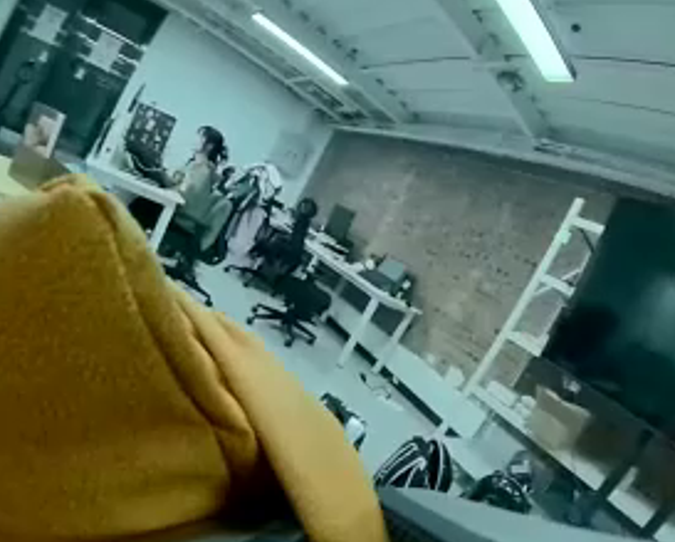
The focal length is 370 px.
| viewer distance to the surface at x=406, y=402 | 3.08 m. |
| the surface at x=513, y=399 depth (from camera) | 2.07 m. |
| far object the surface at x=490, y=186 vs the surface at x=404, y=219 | The surface at x=404, y=219. |
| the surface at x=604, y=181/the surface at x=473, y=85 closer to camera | The surface at x=604, y=181. |
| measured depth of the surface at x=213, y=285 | 3.44 m. |
